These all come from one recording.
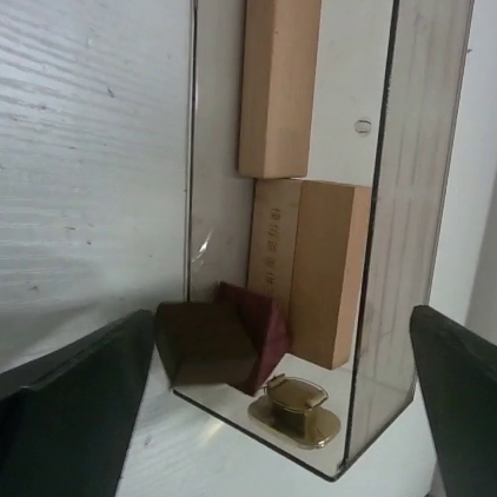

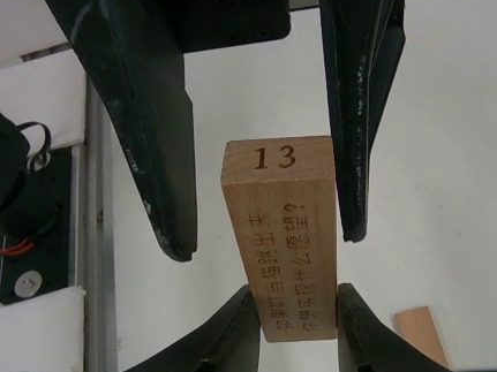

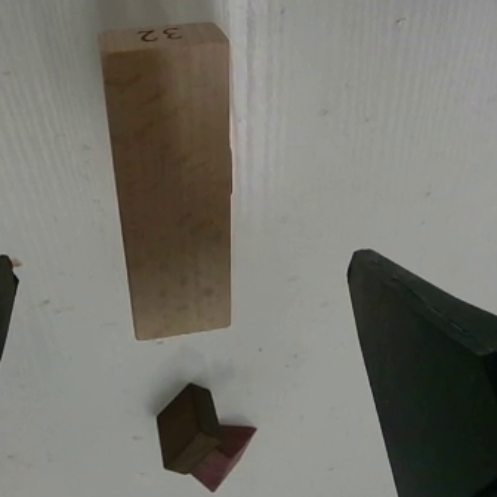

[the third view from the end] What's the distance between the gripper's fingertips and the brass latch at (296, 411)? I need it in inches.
Around 2.3 inches to the brass latch at (296, 411).
